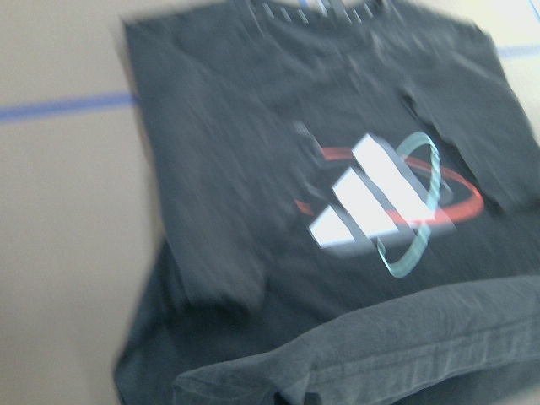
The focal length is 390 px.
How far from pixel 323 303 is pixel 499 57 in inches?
17.36

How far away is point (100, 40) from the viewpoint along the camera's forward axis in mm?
384

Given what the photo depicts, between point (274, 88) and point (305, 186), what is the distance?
11.1 centimetres

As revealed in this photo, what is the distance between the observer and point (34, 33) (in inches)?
14.44

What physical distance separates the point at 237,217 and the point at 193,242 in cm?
4.6

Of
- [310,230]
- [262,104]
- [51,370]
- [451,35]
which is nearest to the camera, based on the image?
[51,370]

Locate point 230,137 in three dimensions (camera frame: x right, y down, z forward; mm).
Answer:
(-39, -65, 383)

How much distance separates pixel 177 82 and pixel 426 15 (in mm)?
359

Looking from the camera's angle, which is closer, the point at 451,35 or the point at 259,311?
the point at 259,311

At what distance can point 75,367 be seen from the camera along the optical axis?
0.961ft

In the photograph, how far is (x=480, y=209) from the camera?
448 millimetres

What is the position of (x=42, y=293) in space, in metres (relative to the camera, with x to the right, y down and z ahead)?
(-0.176, 0.068, 0.303)

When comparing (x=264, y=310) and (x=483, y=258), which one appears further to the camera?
(x=483, y=258)

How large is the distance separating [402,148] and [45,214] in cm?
35.9

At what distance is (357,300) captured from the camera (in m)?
0.37

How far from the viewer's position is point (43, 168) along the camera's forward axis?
0.33 meters

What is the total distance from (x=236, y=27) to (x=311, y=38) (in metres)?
0.09

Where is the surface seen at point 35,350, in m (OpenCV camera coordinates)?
(-0.174, 0.108, 0.289)

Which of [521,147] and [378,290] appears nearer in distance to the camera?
[378,290]

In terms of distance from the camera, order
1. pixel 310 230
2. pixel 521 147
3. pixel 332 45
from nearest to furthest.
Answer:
1. pixel 310 230
2. pixel 332 45
3. pixel 521 147

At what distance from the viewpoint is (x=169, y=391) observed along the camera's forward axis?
30.4 cm

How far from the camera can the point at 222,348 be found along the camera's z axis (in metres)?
0.33

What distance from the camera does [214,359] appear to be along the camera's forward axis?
0.32 m
